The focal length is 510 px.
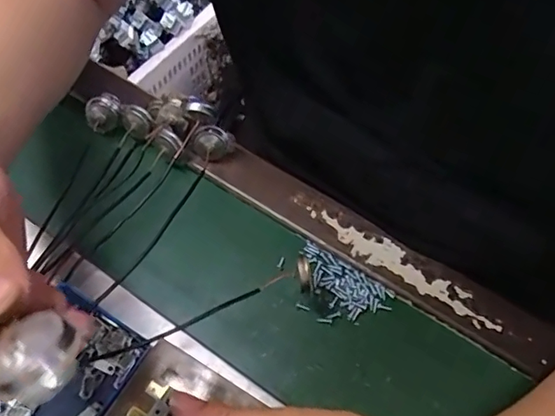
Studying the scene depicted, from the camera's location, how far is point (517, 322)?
0.329 m

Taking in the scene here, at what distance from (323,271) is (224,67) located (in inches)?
37.31

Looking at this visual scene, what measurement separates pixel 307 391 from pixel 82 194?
0.197 m

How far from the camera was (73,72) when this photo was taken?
14.24 inches

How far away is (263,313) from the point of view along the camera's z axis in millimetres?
333

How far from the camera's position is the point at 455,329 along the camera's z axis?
332mm

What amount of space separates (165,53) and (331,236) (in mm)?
842

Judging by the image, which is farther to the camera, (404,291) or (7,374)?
(404,291)

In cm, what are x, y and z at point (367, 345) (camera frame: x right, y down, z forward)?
(5.8, 8.8, 32.6)

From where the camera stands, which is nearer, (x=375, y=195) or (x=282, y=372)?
(x=282, y=372)

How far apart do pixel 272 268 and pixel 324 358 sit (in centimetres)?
7.0

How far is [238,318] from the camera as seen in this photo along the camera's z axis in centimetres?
33.0

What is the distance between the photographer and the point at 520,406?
0.272 meters

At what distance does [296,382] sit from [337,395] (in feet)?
0.086

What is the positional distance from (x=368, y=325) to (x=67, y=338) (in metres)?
0.229

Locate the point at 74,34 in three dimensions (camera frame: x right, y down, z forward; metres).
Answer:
(-0.144, -0.124, 0.362)

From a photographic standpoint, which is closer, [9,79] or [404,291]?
[9,79]

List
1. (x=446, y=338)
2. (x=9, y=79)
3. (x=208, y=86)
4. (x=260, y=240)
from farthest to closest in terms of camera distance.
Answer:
(x=208, y=86), (x=260, y=240), (x=446, y=338), (x=9, y=79)

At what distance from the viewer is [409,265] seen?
349 millimetres

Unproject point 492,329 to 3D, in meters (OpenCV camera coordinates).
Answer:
(0.139, 0.079, 0.329)

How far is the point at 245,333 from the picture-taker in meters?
0.326

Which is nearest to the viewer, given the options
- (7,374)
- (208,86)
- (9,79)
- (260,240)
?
(7,374)

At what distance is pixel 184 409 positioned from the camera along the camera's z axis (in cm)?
23.2
